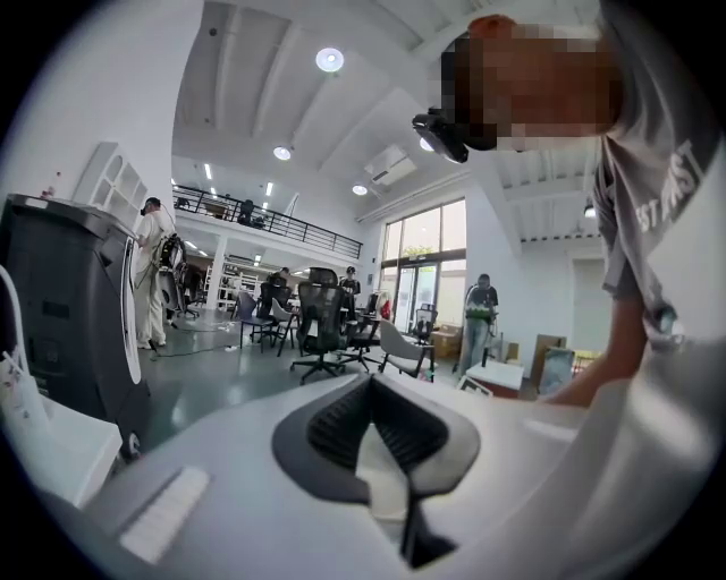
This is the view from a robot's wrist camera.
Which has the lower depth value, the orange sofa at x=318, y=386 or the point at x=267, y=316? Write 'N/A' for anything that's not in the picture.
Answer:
N/A
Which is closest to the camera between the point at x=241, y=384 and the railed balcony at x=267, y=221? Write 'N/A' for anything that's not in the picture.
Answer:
the point at x=241, y=384
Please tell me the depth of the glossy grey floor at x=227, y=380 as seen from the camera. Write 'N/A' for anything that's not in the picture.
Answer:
124 cm
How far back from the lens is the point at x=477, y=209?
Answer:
394 cm
